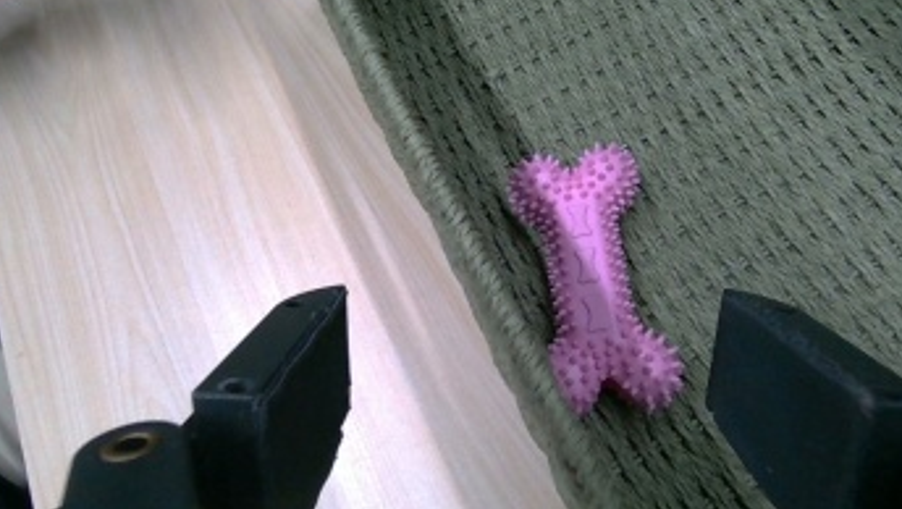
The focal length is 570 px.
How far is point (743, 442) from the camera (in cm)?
9.2
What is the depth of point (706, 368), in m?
0.241
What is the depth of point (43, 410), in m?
0.287
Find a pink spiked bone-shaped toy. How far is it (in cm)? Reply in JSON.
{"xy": [570, 203], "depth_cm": 24.5}
